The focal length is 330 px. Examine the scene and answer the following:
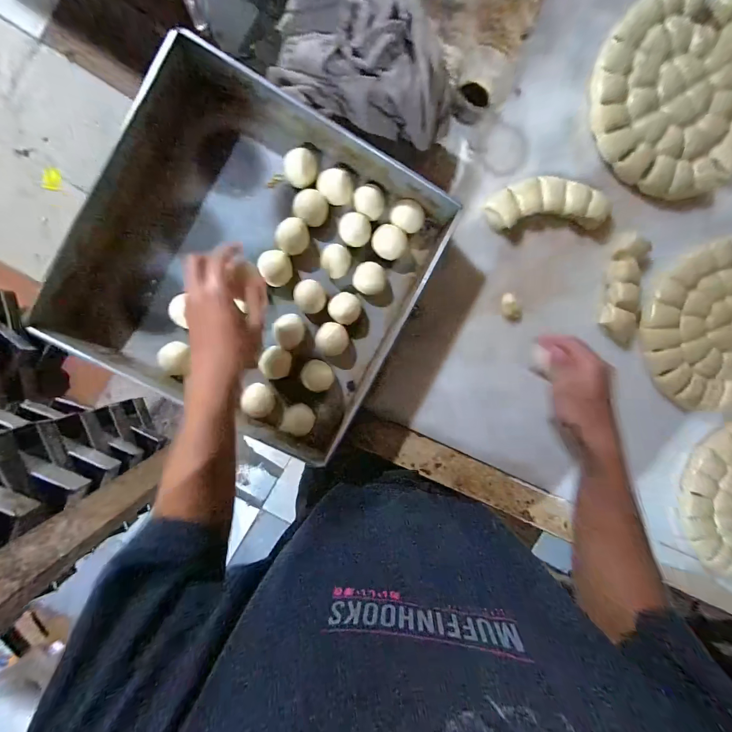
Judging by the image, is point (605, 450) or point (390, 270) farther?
point (390, 270)

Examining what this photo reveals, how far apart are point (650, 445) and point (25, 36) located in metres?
2.392

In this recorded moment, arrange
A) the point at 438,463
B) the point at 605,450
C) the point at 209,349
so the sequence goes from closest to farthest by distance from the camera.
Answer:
the point at 209,349
the point at 605,450
the point at 438,463

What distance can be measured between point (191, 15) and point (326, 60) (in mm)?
1495

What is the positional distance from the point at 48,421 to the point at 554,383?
49.63 inches

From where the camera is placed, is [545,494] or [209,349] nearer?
[209,349]

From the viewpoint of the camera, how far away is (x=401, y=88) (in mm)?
421

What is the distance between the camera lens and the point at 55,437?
940 mm

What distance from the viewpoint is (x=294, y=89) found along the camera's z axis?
1.368 ft

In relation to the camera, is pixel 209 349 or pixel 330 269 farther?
pixel 330 269

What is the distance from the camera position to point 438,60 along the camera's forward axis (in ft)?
1.471

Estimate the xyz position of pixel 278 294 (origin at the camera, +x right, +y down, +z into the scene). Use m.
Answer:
(-0.133, -0.109, 0.500)

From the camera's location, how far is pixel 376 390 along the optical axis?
554mm

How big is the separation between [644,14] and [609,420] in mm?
636

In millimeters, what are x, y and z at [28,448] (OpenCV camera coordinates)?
(-890, 218, 869)

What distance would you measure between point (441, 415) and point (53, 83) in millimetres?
1929

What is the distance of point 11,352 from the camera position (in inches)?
46.60

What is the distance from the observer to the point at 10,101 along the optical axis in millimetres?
1280

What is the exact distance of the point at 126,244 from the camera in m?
0.447

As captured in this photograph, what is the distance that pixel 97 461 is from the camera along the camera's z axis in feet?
3.293

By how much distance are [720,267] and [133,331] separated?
946mm

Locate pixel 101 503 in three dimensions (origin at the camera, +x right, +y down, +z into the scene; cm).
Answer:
(-65.9, 34.2, 82.2)

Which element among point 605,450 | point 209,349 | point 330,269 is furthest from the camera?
point 330,269
